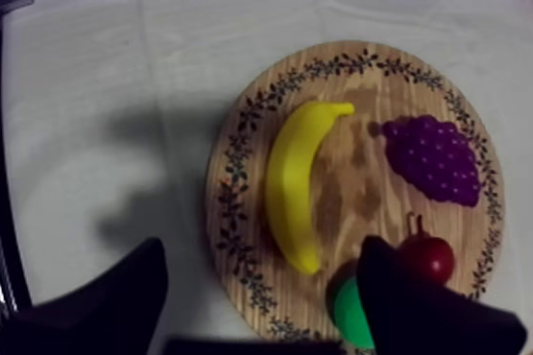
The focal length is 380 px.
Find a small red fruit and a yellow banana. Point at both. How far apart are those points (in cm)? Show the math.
Small red fruit: at (427, 258), depth: about 28.9 cm
Yellow banana: at (295, 183), depth: about 26.8 cm
Offset in the image plane: about 12.9 cm
Depth offset = 28.9 - 26.8 = 2.1 cm
Straight-line distance = sqrt(offset in the image plane^2 + depth offset^2) = sqrt(12.9^2 + 2.1^2) = 13.1 cm
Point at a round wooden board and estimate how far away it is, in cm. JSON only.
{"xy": [232, 183], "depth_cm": 28.7}
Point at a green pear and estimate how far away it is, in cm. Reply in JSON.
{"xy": [351, 312], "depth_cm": 26.5}
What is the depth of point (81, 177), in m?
0.268
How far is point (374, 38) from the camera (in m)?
0.340
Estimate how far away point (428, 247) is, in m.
0.293
